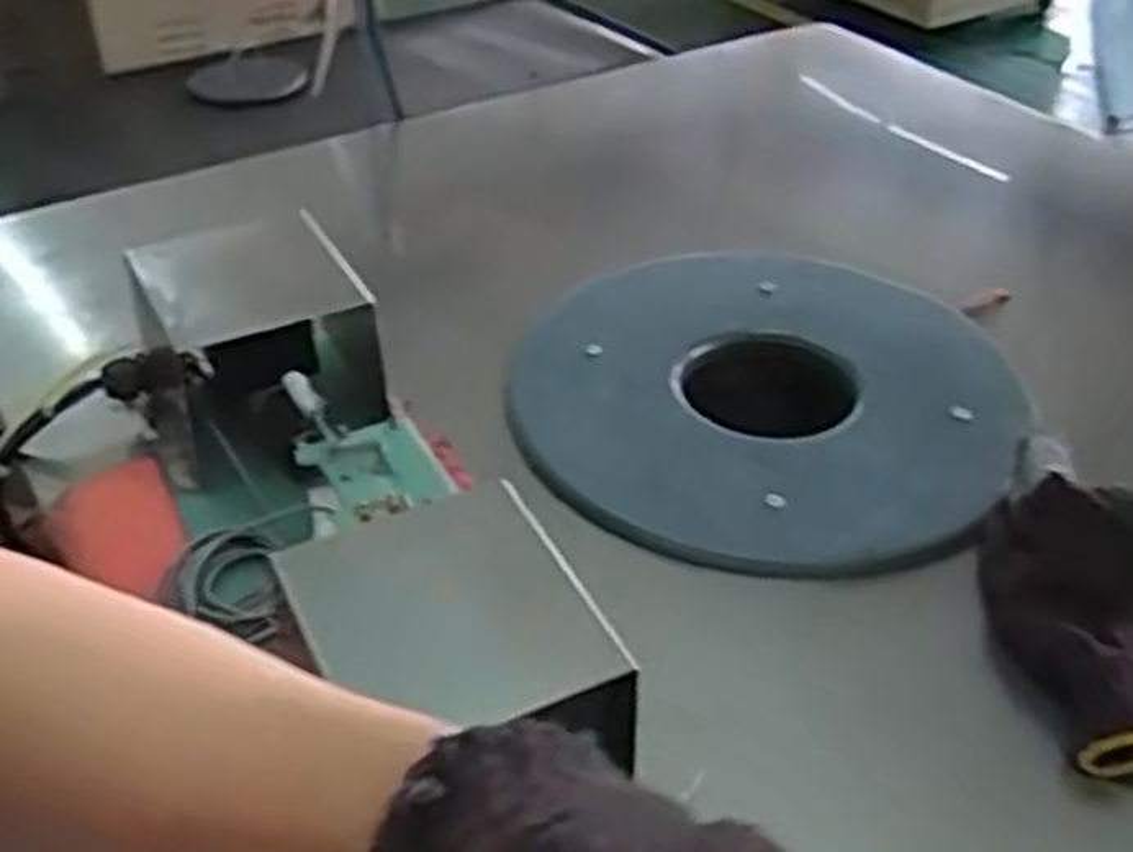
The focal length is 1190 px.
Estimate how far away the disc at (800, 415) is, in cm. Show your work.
Edge pixels: (508, 368), (1014, 471)
Actual size ~ 31.9 cm
Apparent size = sqrt((1014 - 508)**2 + (471 - 368)**2) = 516 px
Depth = focal length * actual size / apparent size = 1190 * 31.9 / 516 = 73.6 cm
